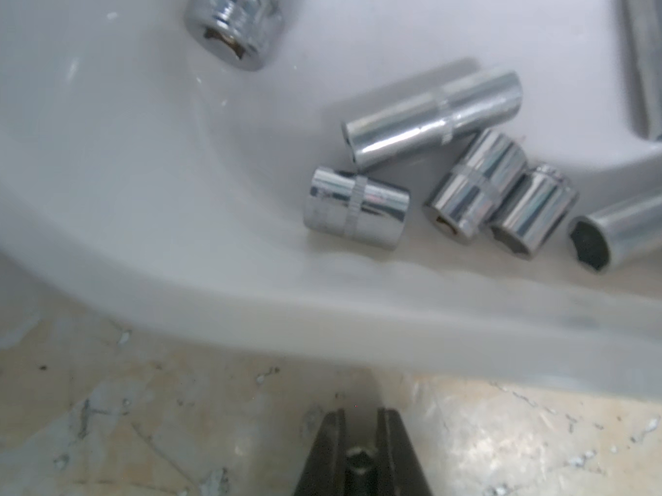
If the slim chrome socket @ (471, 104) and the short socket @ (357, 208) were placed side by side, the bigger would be the slim chrome socket.
